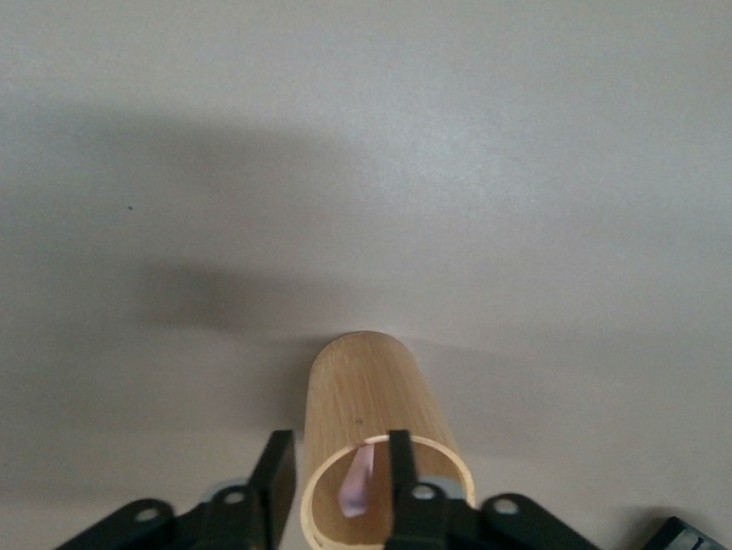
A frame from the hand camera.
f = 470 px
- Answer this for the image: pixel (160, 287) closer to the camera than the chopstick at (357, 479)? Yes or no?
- No.
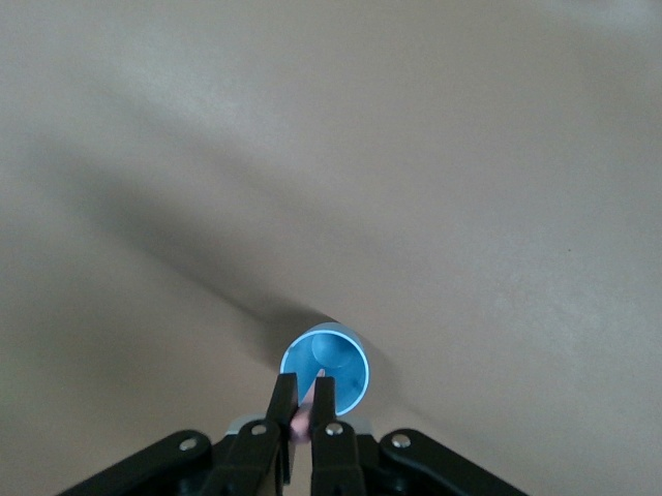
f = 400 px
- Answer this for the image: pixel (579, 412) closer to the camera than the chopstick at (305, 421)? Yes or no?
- No.
